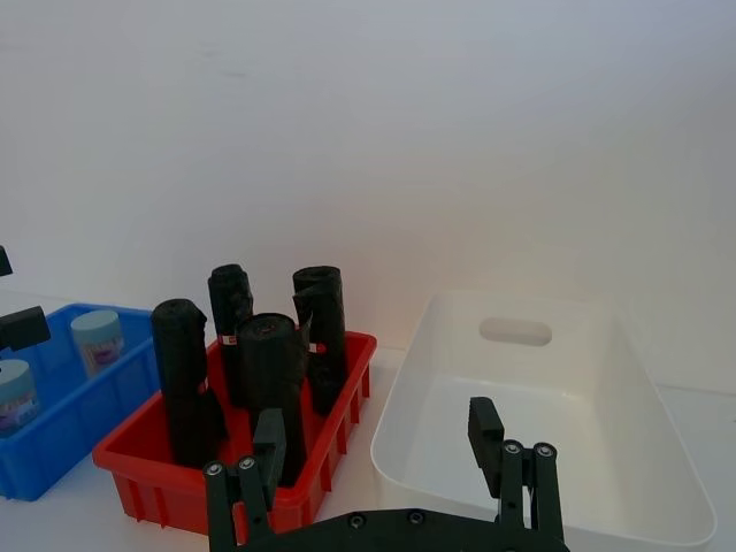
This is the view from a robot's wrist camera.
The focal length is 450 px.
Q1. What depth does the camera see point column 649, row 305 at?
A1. roughly 51.1 cm

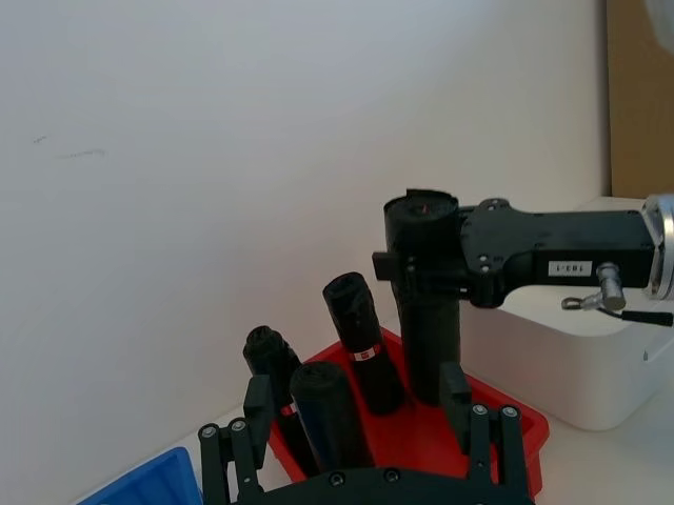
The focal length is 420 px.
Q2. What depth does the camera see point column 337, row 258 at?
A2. roughly 57.6 cm

